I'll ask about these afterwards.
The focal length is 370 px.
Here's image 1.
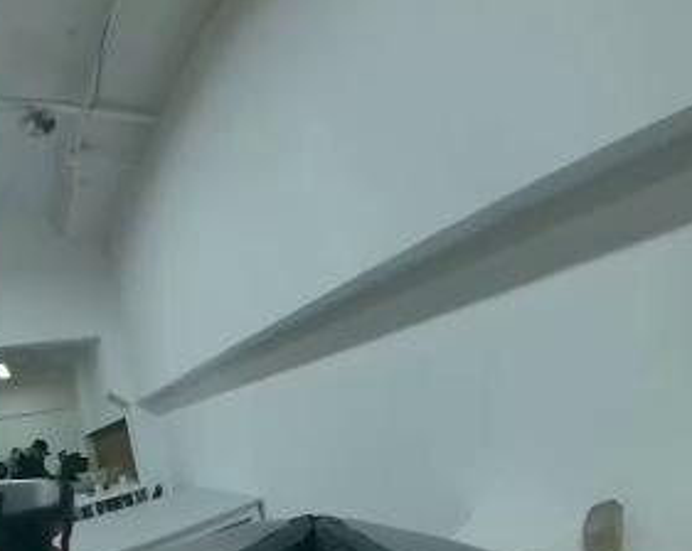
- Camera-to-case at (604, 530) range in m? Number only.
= 0.52
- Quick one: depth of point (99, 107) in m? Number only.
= 2.04
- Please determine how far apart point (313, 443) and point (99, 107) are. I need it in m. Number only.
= 2.39
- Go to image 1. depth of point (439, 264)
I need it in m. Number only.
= 1.11
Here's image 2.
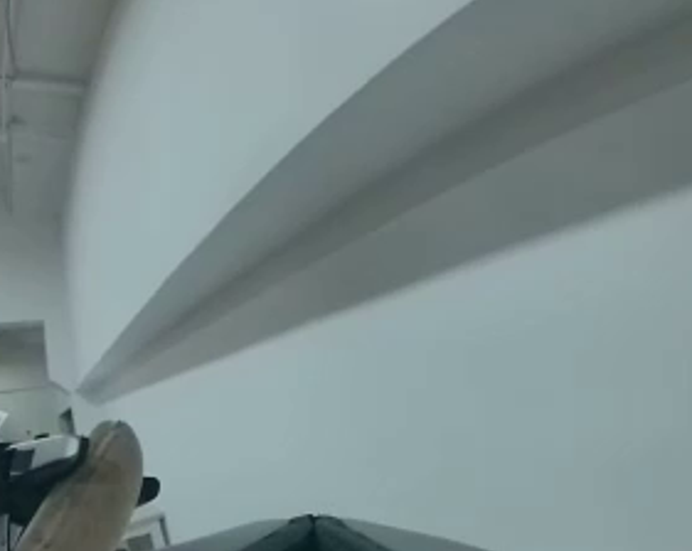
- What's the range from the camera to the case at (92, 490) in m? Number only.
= 0.21
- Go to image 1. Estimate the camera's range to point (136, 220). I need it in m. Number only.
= 2.64
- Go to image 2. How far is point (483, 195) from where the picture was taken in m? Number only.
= 0.49
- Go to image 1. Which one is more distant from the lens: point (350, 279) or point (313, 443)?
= point (313, 443)
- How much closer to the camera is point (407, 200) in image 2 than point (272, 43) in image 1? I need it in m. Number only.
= 0.84
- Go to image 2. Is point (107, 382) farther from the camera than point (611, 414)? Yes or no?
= Yes
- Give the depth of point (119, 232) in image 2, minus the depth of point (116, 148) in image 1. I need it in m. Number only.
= -1.36
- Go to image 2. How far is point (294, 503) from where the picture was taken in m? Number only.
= 0.74
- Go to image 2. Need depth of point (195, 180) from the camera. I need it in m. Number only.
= 0.67
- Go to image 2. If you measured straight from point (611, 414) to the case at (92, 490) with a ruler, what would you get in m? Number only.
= 0.51
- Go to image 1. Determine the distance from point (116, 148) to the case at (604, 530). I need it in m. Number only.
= 3.24
